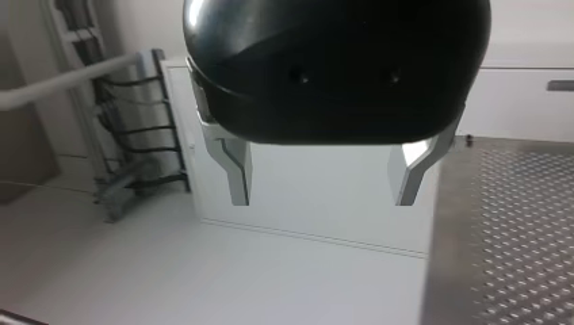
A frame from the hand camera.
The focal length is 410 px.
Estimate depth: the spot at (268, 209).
5.5 ft

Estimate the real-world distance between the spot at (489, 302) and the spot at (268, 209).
4.2 ft

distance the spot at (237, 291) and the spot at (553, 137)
3.6 ft

